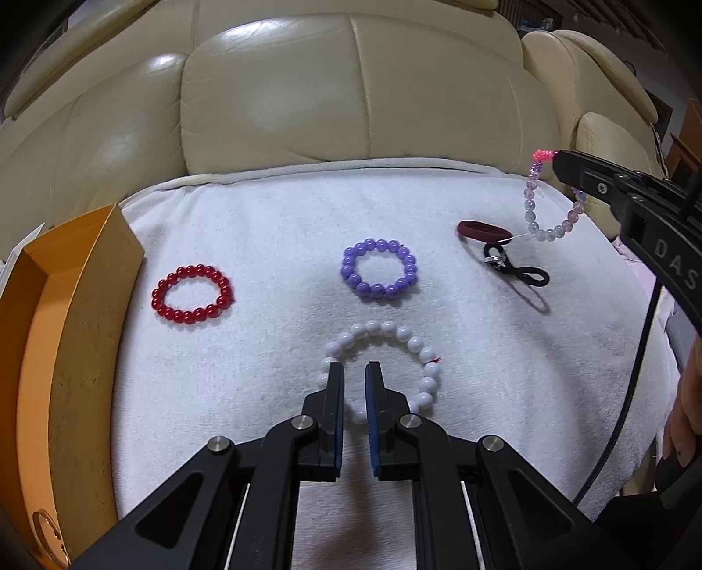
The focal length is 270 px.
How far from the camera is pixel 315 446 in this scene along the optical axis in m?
0.071

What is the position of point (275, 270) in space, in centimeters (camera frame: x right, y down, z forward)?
(-5.4, -2.2, 18.8)

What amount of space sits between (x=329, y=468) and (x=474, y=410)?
109mm

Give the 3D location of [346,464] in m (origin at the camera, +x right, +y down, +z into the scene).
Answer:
(-0.002, 0.083, 0.120)

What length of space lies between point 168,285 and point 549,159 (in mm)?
271

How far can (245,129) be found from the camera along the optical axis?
0.259 meters

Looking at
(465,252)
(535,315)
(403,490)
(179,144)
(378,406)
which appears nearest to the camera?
(378,406)

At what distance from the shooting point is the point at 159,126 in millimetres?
239

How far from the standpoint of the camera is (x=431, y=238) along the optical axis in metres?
0.217

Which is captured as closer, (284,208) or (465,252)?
(465,252)

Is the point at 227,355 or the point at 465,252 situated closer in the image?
the point at 227,355

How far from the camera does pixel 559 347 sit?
165 mm

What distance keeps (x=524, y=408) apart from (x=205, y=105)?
453mm

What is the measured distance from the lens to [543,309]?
18.6cm

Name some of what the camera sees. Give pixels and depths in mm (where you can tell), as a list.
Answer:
- dark red hair tie (481, 230)
- black cable (635, 374)
- red bracelet (191, 294)
- small silver charm (495, 258): 195 mm
- open orange box (79, 307)
- purple bracelet (380, 274)

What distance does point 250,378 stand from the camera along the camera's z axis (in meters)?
0.142

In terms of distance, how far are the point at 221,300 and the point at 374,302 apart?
0.101m

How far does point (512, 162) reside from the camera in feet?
1.127
